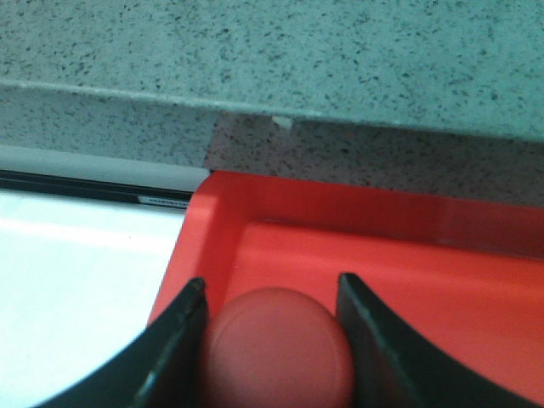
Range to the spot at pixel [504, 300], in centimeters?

20.6 centimeters or so.

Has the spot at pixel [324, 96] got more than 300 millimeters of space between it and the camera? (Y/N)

N

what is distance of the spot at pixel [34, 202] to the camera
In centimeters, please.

It's roughly 25.2 centimeters from the lens.

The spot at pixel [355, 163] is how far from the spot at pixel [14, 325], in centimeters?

It comes to 18.4 centimeters.

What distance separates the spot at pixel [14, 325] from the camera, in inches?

Roughly 8.3 inches.

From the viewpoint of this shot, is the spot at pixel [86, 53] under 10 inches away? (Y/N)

Y

